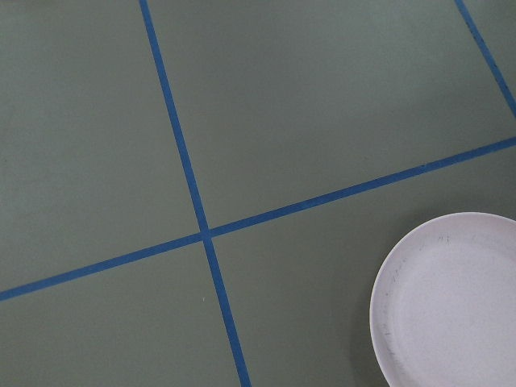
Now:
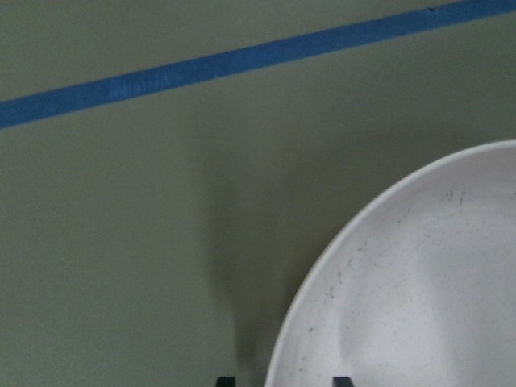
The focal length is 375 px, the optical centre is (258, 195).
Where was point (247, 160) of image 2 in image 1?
[361, 210]
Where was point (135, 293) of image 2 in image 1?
[320, 262]
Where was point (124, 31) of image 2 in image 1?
[314, 165]
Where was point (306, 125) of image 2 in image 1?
[385, 195]
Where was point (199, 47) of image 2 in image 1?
[341, 168]
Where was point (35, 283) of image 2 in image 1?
[283, 257]
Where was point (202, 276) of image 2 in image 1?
[346, 256]
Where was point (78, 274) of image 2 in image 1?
[299, 254]
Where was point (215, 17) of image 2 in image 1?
[346, 157]
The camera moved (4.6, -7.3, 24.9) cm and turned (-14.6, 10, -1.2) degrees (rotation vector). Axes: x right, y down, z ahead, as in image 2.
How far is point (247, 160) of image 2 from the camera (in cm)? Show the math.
In image 1: (361, 210)
Lens distortion: small
With the camera's turn undone = (361, 210) rotated by (14.6, -10, 1.2) degrees = (295, 115)
Disparity in x = 295 - 247 = 48 px
Pixels from centre = 295 - 258 = 37 px
Depth = (focal length · move right - pixels from centre · move ahead) / disparity = (375 · 4.6 - 37 · 24.9) / 48 = (1725 - 921.3) / 48 = 803.7 / 48 = 16.7 cm
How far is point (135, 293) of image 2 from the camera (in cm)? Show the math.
In image 1: (320, 262)
Lens distortion: small
With the camera's turn undone = (320, 262) rotated by (14.6, -10, 1.2) degrees = (253, 166)
Disparity in y = 166 - 293 = -127 px
Pixels from centre = 166 - 195 = -29 px
Depth = (focal length · move down - pixels from centre · move ahead) / disparity = (375 · (-7.3) - (-29) · 24.9) / (-127) = (-2737.5 - (-722.1)) / (-127) = -2015.4 / (-127) = 15.9 cm
